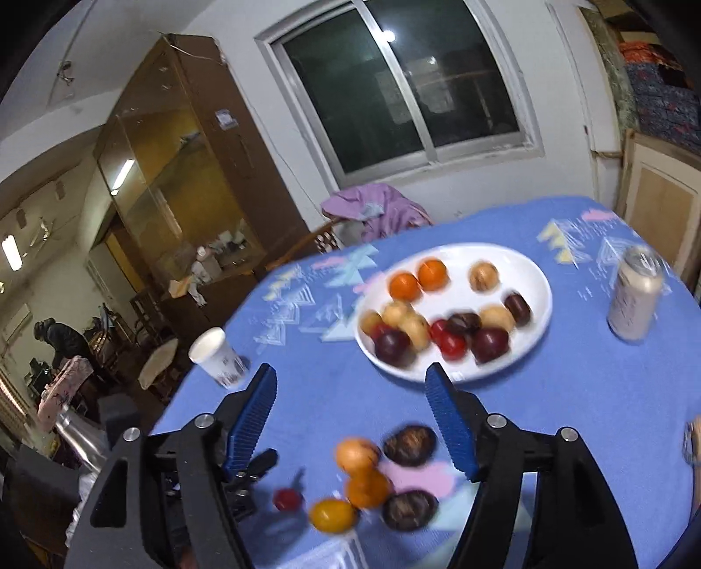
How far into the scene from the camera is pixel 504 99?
35.94 inches

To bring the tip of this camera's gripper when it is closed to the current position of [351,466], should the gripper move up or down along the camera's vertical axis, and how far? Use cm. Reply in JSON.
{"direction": "down", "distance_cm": 11.4}

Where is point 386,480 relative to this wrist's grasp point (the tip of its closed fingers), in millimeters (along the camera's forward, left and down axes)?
(56, -27, 115)

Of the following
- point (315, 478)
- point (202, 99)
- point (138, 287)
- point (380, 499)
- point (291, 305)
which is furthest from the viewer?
point (138, 287)

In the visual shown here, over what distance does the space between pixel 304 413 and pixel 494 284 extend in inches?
11.82

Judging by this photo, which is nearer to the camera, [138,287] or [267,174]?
[267,174]

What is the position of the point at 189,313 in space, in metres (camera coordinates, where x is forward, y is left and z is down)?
(1.493, 1.036, 0.096)

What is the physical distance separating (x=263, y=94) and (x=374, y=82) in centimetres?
60.7

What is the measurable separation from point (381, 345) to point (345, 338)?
12.9 cm

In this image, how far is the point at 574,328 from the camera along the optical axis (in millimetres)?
235

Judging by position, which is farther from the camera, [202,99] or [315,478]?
[202,99]

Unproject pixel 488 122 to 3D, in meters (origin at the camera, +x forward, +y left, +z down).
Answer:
(1.032, -0.697, -0.899)

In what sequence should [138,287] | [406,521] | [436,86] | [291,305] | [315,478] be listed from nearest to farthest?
[406,521]
[315,478]
[291,305]
[436,86]
[138,287]

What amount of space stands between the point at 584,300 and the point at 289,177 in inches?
59.01

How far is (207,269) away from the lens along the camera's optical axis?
4.252ft

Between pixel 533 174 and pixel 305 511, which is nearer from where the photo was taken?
pixel 305 511

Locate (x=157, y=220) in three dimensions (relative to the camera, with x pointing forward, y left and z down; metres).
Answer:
(1.387, 1.282, -0.513)

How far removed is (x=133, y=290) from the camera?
3.286m

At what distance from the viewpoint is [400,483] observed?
19.8 cm

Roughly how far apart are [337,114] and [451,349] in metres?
1.482

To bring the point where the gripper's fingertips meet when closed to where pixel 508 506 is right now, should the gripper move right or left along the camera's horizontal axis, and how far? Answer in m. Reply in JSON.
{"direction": "right", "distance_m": 0.035}

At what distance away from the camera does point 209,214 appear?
4.222ft

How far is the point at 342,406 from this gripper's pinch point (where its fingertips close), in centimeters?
19.3

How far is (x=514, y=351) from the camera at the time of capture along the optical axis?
0.230 metres

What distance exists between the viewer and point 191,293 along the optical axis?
53.74 inches

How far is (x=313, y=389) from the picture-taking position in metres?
0.340

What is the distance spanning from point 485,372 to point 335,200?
1102 mm
